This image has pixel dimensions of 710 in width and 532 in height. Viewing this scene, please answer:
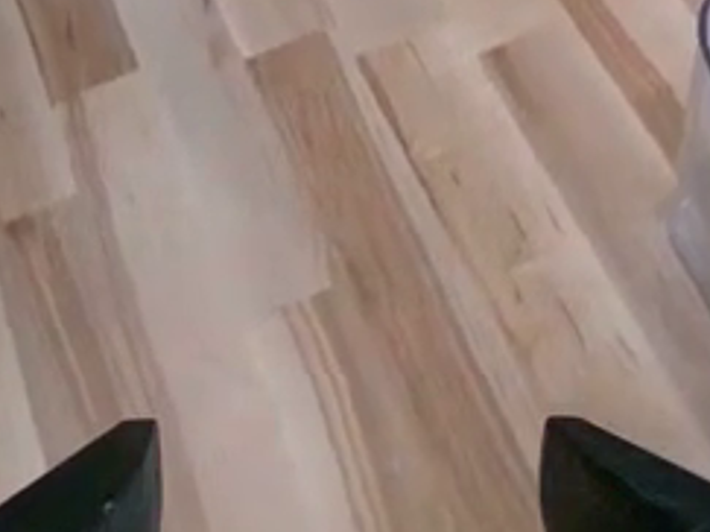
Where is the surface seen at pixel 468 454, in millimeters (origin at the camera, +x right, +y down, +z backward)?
(40, 67, -338)

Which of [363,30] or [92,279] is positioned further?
[363,30]

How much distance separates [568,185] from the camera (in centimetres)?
37.9

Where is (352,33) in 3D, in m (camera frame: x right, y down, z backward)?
(-0.002, -0.102, -0.422)

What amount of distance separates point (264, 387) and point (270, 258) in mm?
54

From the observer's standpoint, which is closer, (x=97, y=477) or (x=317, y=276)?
(x=97, y=477)

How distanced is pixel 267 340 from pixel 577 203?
131 millimetres

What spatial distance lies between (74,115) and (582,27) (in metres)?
0.224

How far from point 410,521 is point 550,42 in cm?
20.9

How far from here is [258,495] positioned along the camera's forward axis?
337mm

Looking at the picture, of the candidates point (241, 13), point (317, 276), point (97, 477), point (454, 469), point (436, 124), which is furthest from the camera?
point (241, 13)

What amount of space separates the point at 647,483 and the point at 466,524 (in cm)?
24.9

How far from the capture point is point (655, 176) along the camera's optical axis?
14.85 inches

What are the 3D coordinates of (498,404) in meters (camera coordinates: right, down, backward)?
(0.051, 0.050, -0.344)

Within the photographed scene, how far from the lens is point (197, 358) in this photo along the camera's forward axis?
36.2 centimetres

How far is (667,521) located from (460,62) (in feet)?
1.136

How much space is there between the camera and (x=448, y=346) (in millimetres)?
356

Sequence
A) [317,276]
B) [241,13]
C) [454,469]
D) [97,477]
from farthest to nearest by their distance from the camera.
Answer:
[241,13] > [317,276] > [454,469] > [97,477]

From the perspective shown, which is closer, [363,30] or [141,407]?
[141,407]

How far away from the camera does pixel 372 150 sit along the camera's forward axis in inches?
15.55

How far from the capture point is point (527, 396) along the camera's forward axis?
345mm

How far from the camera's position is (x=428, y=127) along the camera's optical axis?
397mm

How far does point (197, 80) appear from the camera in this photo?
41.9 cm
